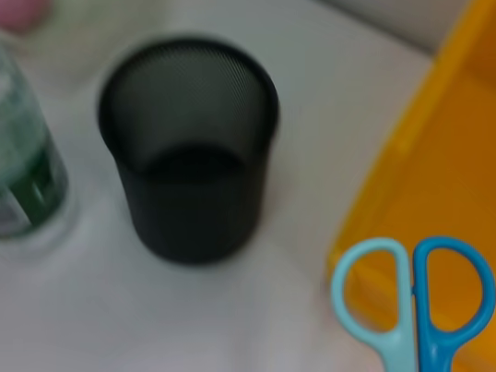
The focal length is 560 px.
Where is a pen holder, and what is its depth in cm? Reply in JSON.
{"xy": [192, 140], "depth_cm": 34.6}
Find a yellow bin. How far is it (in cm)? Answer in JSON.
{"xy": [478, 140], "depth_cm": 40.4}
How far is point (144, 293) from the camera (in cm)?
32.0
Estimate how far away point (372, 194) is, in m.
0.273
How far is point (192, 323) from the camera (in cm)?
31.4
